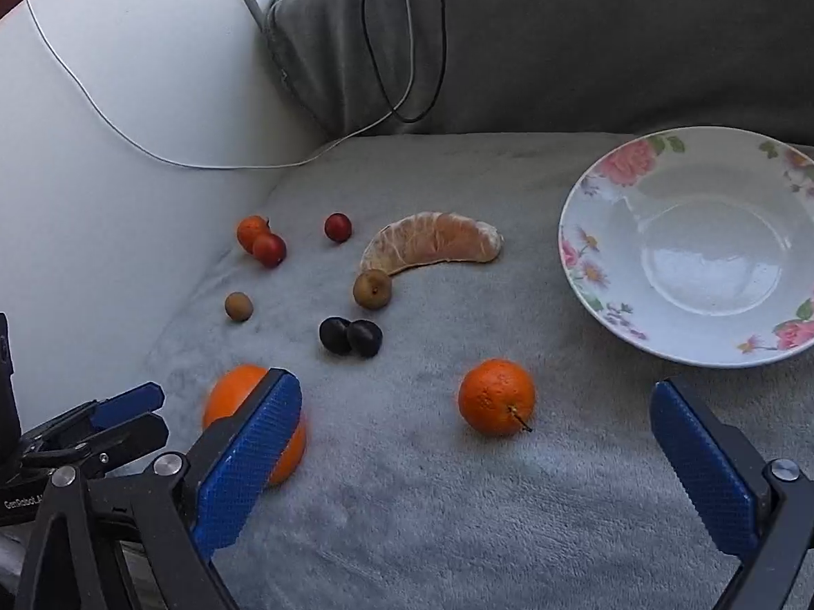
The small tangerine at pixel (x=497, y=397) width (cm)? 3.7 centimeters
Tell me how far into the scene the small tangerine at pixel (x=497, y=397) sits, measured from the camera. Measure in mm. 184 millimeters
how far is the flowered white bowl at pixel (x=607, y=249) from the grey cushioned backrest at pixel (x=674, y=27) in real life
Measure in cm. 18.5 centimeters
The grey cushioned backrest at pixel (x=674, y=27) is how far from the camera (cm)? 25.9 centimeters
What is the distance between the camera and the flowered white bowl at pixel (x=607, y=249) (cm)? 23.5 centimeters
